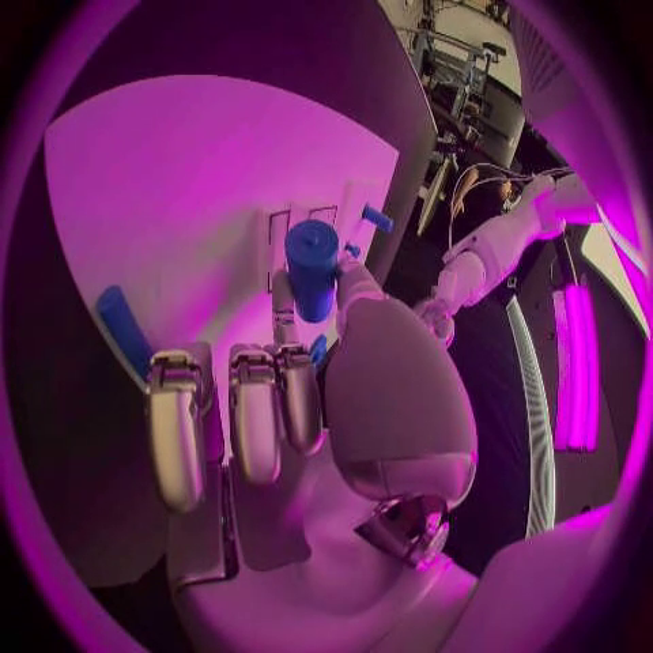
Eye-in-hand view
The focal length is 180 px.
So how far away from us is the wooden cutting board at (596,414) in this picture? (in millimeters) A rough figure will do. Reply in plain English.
I can't find the wooden cutting board in this picture.

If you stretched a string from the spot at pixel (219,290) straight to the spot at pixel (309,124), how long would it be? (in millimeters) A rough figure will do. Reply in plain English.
Straight-line distance, the spot at pixel (219,290) to the spot at pixel (309,124): 118 mm.

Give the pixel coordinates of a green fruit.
I can't answer that: there isn't a green fruit in the photo.

